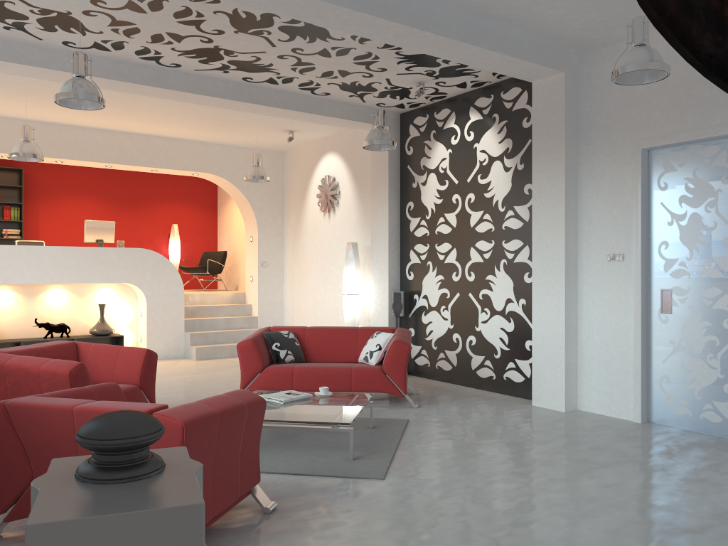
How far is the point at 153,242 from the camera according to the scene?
12.8m

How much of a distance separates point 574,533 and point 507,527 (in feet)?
1.10

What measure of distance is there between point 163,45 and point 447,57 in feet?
8.73

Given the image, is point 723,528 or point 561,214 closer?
point 723,528

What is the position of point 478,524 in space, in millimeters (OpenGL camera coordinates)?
(618, -1353, -3393)

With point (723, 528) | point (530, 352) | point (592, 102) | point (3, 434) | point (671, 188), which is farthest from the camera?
point (530, 352)

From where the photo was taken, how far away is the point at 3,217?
11250mm

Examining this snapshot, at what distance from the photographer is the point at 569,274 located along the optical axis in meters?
6.16

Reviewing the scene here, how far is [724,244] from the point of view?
520 centimetres

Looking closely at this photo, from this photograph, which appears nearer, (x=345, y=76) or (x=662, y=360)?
(x=662, y=360)

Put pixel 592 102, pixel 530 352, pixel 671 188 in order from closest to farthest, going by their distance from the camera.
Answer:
1. pixel 671 188
2. pixel 592 102
3. pixel 530 352

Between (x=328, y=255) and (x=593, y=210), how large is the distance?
189 inches

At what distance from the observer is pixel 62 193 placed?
11.9 meters

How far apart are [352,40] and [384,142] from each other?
1170 millimetres

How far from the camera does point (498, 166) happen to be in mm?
7087

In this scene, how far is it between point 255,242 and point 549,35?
658 centimetres

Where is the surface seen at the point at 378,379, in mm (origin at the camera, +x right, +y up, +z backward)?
(146, -1063, -6307)

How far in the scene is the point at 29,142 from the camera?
7468mm

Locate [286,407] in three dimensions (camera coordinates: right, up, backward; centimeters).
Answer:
(-61, -106, -496)

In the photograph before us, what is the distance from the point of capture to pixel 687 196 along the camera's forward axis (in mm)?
5443

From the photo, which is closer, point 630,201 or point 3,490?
point 3,490

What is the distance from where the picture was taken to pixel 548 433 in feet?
17.5

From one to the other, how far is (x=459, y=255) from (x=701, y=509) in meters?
4.35
